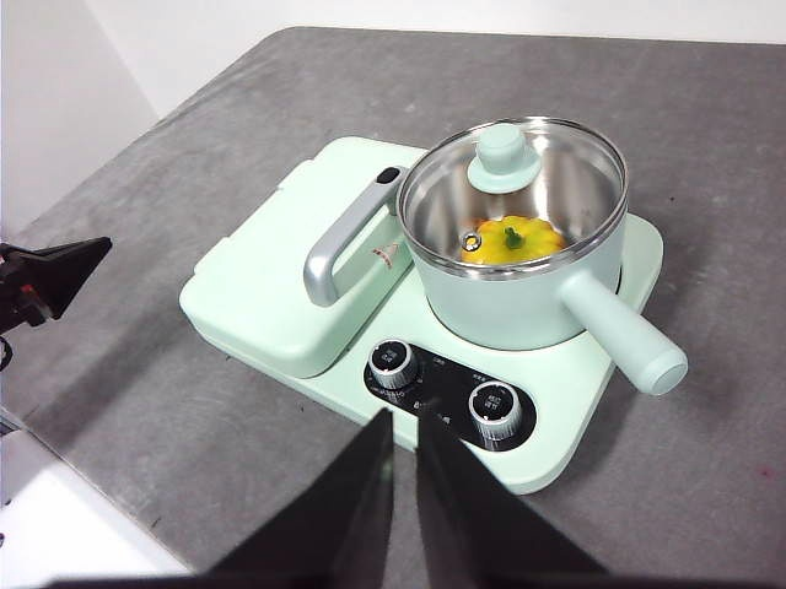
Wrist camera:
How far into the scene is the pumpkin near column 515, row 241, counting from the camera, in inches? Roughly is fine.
Its depth is about 16 in.
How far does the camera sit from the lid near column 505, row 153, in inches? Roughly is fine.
The camera is 14 in from the lid near column 505, row 153.
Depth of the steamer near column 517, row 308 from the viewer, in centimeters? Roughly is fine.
Its depth is about 37 cm.
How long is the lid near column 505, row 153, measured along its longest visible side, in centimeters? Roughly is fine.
15 cm, roughly.
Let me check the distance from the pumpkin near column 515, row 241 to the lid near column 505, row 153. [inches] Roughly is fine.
Approximately 3 in.
